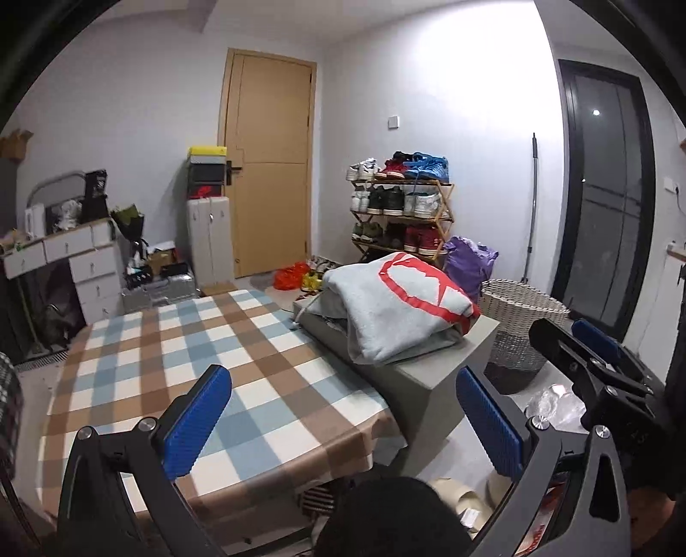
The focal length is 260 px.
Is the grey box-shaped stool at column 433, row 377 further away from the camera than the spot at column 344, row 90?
nope
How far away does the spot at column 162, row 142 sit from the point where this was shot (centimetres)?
129.5
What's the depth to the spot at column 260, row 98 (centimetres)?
162.8
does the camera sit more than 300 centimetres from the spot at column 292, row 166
nope
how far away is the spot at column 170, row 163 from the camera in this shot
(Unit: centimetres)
140.2
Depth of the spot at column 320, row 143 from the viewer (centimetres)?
215.1
